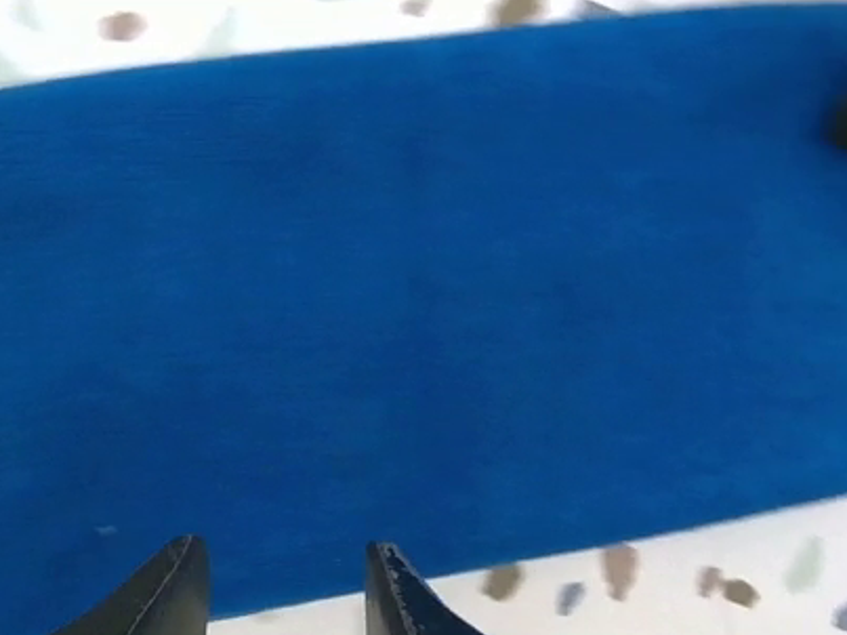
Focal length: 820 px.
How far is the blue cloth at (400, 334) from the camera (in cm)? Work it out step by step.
Actual span ≈ 14.8 cm
Edge pixels: (359, 47), (435, 572)
Apparent span = √((435 - 359)² + (572 - 47)²) = 530 px
Depth = focal length × actual span / apparent span = 820 × 14.8 / 530 = 22.9 cm
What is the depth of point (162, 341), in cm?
22.2
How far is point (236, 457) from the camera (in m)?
0.229
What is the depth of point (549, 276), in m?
0.235
